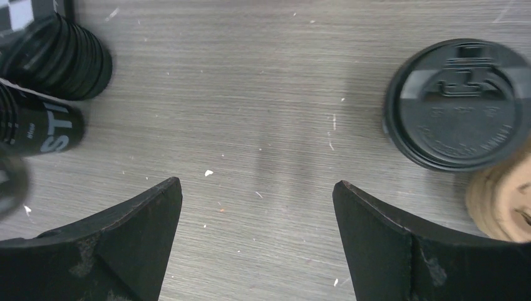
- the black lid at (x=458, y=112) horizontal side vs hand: right
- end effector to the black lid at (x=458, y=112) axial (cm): 4.9
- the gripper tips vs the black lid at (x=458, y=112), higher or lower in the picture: lower
